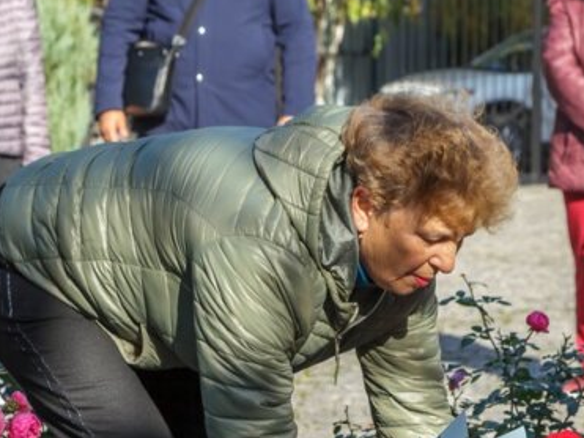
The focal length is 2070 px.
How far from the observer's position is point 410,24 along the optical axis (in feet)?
73.6

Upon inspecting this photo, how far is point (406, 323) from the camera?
3.68 metres

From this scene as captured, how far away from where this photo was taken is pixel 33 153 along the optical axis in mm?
8311

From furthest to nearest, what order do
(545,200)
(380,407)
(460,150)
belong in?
(545,200)
(380,407)
(460,150)

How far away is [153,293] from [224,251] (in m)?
0.30

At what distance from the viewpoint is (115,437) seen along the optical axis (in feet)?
12.0

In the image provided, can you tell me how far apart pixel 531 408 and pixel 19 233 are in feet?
5.07

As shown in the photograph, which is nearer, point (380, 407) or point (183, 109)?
point (380, 407)

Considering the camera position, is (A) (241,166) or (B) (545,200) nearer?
(A) (241,166)

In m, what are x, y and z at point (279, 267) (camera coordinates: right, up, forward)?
(-0.02, -0.08, 3.34)

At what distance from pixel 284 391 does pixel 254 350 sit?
90 mm

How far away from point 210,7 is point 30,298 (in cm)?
405

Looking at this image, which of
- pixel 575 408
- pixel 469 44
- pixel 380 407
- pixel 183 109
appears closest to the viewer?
pixel 380 407

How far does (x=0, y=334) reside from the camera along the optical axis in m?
3.81

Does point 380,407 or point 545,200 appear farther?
point 545,200

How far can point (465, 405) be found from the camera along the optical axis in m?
4.73

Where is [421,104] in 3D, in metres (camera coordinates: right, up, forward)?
(0.21, 0.18, 3.33)

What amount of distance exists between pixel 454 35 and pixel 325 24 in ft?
6.62

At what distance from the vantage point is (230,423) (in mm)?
3310

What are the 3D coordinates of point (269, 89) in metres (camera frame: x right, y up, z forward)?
(-0.08, 0.49, 7.85)

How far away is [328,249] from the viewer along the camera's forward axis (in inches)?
131

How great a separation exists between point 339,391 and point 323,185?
5.71 meters

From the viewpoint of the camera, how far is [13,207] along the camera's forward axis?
381cm
